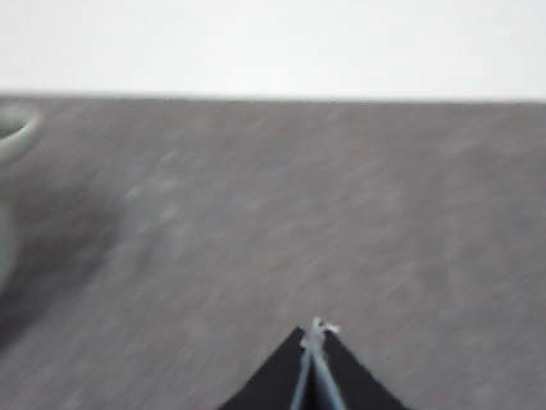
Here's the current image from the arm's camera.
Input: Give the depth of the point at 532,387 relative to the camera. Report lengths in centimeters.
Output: roughly 30.6 cm
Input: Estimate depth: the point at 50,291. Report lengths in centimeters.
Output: roughly 39.4 cm
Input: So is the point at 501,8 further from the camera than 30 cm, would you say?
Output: yes
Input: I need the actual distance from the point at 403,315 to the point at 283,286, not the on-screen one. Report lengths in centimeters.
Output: roughly 8.4 cm
